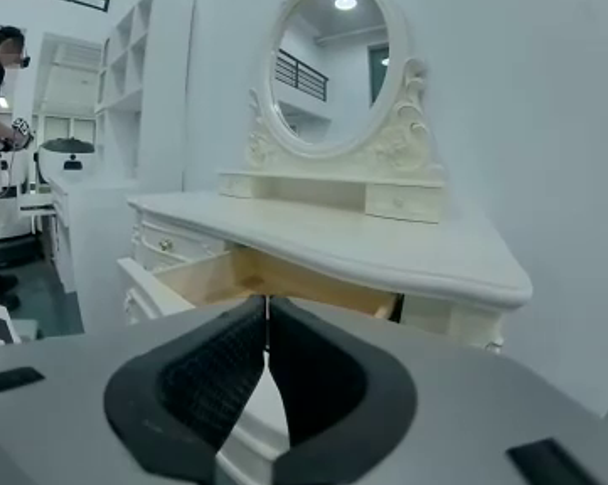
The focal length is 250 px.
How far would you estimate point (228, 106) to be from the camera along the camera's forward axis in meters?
0.973

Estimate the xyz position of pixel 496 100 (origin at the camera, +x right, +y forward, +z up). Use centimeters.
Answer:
(49.9, 50.6, 31.9)

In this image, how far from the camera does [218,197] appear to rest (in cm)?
82.5

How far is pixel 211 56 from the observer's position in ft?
3.171

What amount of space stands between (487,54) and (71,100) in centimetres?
502.5

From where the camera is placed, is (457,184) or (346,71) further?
(346,71)

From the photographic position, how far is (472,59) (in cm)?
50.0

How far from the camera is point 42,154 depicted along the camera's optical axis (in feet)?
4.816

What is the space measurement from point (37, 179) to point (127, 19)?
170.1cm

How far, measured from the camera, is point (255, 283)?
56.2 centimetres

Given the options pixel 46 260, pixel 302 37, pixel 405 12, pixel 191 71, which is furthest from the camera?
pixel 46 260

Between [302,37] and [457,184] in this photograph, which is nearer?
[457,184]

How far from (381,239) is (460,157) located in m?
0.387

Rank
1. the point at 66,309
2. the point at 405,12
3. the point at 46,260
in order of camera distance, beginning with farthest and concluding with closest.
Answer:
1. the point at 46,260
2. the point at 66,309
3. the point at 405,12

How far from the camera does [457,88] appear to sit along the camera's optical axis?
54.4 cm

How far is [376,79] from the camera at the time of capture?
2.105ft

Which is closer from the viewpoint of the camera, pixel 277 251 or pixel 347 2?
pixel 277 251

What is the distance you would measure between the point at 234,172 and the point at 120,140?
1.261 meters

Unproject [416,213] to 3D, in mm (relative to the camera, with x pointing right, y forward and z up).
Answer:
(247, 544, 56)

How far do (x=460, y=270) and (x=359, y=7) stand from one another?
821mm

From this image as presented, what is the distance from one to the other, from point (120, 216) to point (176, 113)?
60.3 centimetres

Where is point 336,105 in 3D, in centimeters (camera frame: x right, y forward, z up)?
(11.3, 73.1, 42.9)

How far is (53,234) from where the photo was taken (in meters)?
1.289
